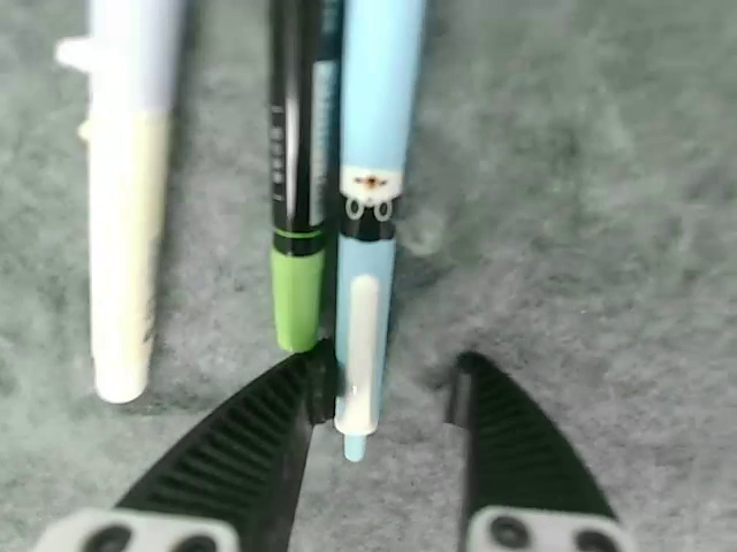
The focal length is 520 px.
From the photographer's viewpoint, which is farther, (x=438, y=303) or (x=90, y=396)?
(x=90, y=396)

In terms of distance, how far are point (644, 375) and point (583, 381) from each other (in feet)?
0.044

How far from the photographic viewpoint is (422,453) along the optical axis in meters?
0.140

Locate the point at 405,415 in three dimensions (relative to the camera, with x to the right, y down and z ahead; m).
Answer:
(0.007, 0.036, 0.133)

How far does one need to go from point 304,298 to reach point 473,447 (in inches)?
1.79

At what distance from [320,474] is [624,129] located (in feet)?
0.379

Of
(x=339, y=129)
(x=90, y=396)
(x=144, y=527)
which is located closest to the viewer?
(x=144, y=527)

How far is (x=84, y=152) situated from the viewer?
0.102m

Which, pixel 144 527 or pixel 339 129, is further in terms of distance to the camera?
pixel 339 129

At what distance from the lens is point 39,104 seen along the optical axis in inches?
3.84

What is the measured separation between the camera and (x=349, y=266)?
106mm

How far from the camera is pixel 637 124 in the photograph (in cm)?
9.1

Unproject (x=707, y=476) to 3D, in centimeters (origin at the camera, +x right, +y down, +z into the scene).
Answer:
(8.6, 5.2, 13.6)

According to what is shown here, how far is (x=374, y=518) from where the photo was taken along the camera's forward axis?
156 mm

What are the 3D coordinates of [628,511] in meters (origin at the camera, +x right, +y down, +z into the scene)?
(0.069, 0.065, 0.145)

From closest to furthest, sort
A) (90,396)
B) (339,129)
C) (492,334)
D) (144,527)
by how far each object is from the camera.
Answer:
(144,527), (339,129), (492,334), (90,396)

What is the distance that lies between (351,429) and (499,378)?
0.041 metres

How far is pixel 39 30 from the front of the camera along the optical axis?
91 millimetres

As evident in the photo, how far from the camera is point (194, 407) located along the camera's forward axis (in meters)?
0.137

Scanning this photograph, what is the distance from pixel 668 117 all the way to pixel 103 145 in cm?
10.0

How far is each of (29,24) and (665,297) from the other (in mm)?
132

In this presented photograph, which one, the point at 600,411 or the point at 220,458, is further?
the point at 600,411

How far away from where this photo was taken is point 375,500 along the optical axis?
15.1 centimetres
